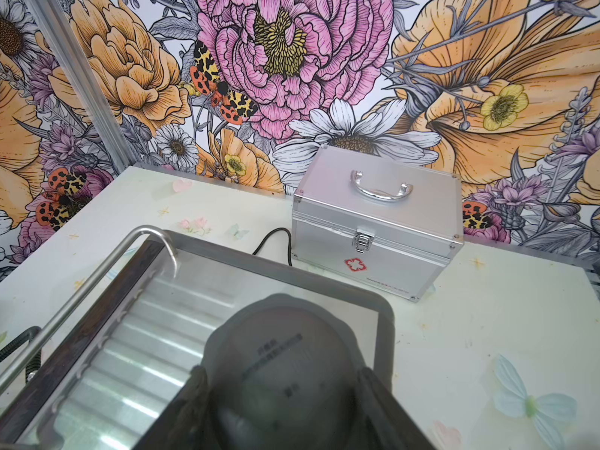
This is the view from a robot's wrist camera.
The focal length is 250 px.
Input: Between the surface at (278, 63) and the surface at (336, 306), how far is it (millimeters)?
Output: About 455 millimeters
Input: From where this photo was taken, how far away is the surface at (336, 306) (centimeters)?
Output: About 17.4 centimeters
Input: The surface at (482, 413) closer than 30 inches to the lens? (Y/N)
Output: Y
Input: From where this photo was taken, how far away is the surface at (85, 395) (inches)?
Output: About 5.2 inches
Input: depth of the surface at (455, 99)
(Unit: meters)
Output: About 0.454 meters
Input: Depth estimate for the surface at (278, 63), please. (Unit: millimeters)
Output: About 477 millimeters
